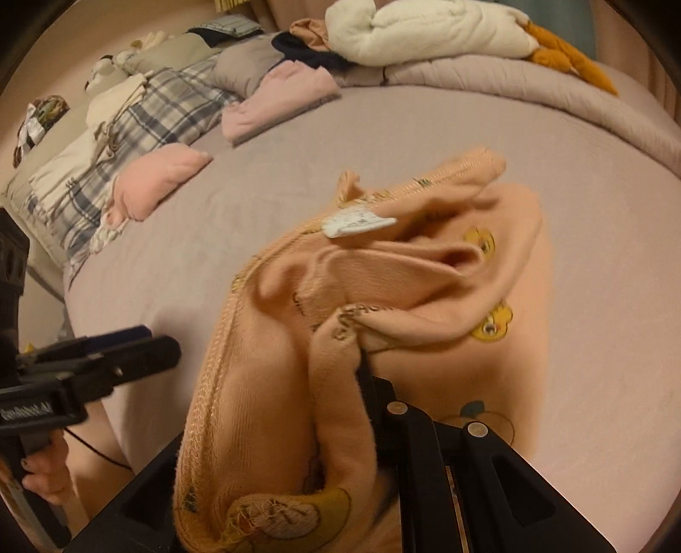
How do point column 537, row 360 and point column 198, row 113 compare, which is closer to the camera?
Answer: Point column 537, row 360.
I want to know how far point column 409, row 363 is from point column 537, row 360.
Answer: About 65 millimeters.
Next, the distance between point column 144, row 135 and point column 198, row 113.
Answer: About 175 millimeters.
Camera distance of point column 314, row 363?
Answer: About 90 millimeters.
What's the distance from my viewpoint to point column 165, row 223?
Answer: About 335 millimeters.
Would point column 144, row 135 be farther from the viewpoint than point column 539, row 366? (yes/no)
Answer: Yes.
